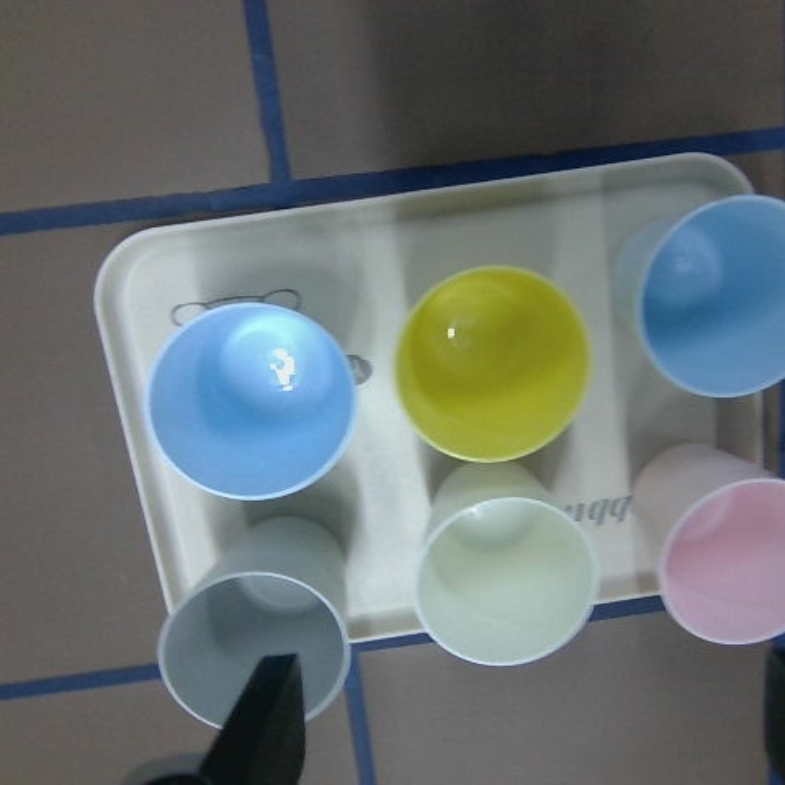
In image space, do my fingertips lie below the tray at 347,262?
Yes.

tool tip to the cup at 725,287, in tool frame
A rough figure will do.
It needs 99 mm to the right, 85 mm up and 190 mm forward.

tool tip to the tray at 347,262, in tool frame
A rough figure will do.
It needs 71 mm to the left, 97 mm up and 201 mm forward.

